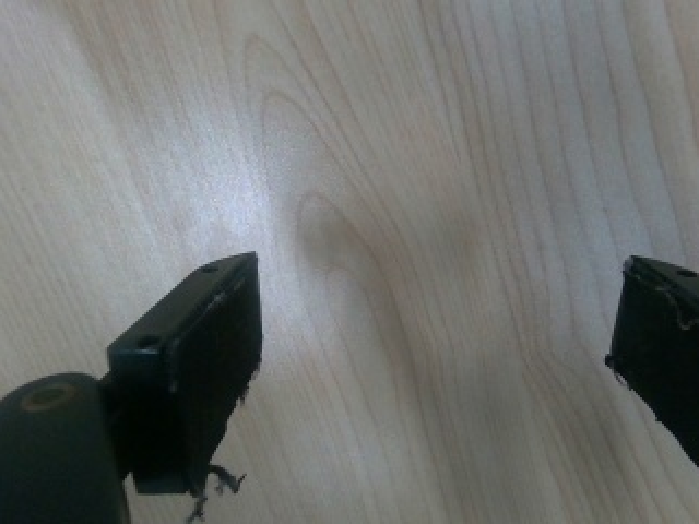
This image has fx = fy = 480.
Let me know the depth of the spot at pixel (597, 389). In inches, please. I'd estimate 5.7 inches.
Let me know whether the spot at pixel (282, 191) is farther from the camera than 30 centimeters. No.
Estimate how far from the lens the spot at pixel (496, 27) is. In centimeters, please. Somewhere near 12.8 centimeters.
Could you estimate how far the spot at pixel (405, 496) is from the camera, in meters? The spot at pixel (405, 496) sits about 0.156 meters away.
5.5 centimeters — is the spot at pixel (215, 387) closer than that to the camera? No.
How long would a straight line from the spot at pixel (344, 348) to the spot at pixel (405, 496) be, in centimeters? It comes to 5.5 centimeters.
